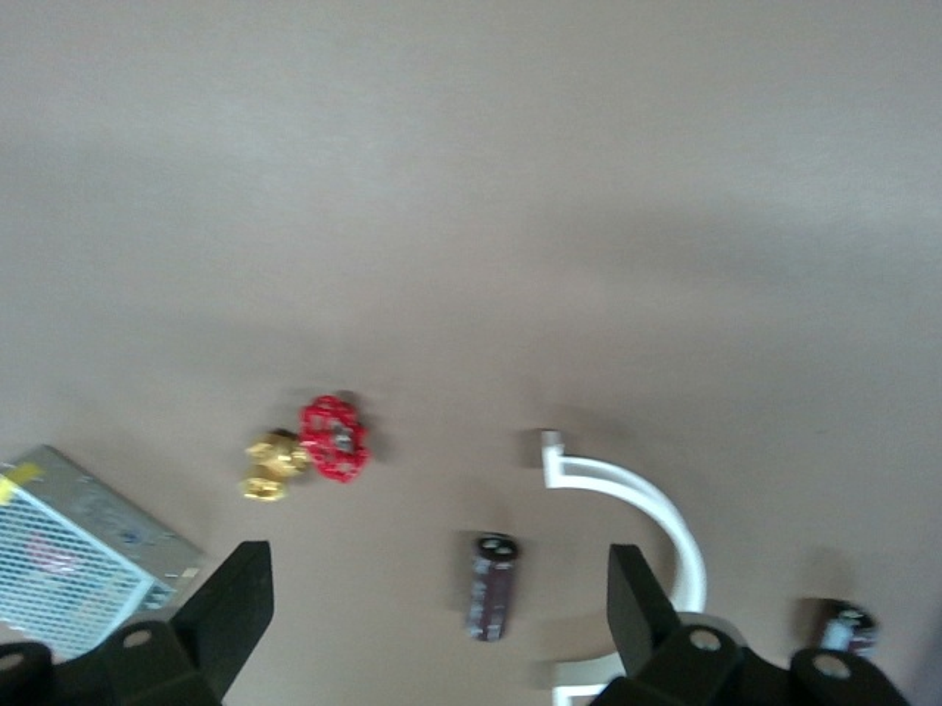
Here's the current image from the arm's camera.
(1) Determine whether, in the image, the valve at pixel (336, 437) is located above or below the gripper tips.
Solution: above
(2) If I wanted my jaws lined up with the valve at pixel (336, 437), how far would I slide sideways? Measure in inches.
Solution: 2.7 left
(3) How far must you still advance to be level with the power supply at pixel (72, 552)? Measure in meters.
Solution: 0.187
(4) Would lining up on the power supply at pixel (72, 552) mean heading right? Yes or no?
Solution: no
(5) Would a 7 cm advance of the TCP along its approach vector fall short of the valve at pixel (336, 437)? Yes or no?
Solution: yes
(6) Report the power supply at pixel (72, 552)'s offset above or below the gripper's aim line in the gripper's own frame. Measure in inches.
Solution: 3.0 down
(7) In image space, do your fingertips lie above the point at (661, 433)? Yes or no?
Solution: no
